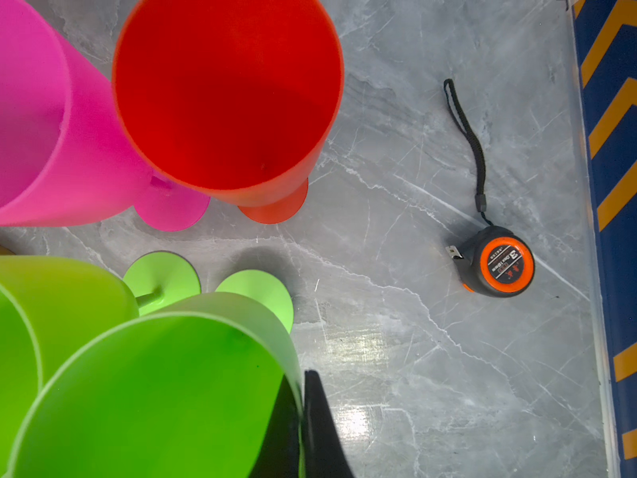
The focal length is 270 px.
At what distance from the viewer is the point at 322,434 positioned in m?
0.07

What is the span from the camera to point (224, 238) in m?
0.25

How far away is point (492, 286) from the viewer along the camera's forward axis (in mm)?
241

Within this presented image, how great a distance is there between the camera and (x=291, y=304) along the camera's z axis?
0.25 m

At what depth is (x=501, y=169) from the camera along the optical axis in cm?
28.2

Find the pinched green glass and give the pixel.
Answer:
(161, 393)

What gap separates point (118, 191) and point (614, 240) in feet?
1.58

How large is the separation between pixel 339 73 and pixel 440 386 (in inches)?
11.08

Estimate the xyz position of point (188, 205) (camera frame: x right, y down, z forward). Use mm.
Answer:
(-126, -30, 249)

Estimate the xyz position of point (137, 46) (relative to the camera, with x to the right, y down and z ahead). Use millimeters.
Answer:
(-69, -69, 96)

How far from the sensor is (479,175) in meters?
0.28

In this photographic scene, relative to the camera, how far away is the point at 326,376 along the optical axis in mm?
262

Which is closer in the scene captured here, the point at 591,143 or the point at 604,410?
the point at 604,410

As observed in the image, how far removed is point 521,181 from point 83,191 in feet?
1.16

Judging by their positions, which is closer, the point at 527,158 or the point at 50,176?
the point at 50,176

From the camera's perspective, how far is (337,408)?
0.862ft

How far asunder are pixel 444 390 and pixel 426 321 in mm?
64

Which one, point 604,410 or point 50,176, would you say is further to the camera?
point 604,410
